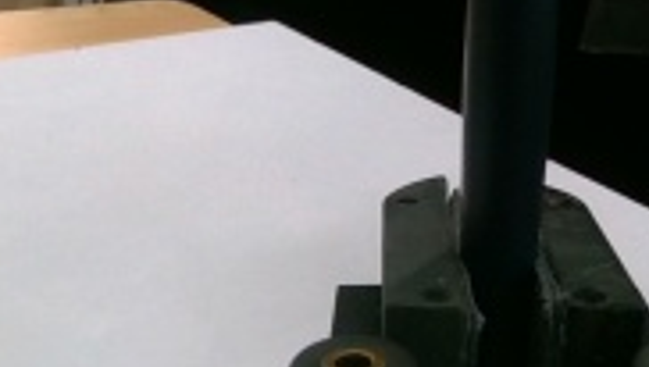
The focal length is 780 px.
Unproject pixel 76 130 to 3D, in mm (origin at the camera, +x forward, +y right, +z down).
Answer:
(404, -123, -26)

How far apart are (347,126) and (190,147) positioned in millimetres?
115

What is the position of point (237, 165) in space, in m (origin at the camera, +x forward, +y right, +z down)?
(0.416, -0.045, -0.009)

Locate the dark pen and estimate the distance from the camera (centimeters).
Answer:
[511, 169], 8.3 centimeters

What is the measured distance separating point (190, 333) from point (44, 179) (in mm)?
113

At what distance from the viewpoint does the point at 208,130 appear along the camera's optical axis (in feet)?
1.450

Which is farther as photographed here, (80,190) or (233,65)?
(233,65)

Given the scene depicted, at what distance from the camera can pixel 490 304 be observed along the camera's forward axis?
0.087 meters

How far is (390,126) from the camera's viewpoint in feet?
1.679

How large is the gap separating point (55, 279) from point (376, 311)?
9.30 inches

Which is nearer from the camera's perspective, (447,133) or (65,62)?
(65,62)

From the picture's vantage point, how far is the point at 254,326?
303 mm

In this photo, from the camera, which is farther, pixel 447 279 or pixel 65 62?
pixel 65 62

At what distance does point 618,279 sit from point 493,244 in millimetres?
14

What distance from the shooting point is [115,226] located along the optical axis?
1.114ft

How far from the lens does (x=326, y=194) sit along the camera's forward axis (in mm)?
412

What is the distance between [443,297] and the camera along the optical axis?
0.263 ft

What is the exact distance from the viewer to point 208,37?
565mm
